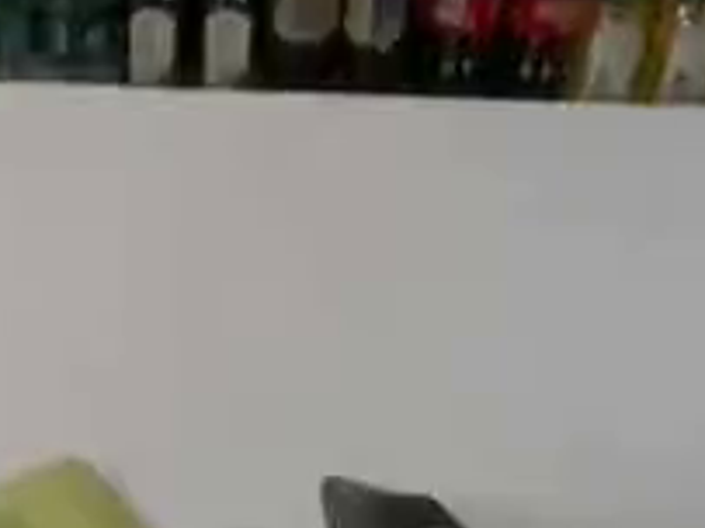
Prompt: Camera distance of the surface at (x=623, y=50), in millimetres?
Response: 1172

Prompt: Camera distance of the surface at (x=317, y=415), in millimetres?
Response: 266

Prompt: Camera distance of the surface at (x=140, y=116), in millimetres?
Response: 366

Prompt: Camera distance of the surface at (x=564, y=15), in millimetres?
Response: 1136

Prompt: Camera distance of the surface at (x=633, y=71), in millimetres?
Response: 1199

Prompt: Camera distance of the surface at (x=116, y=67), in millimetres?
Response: 1171

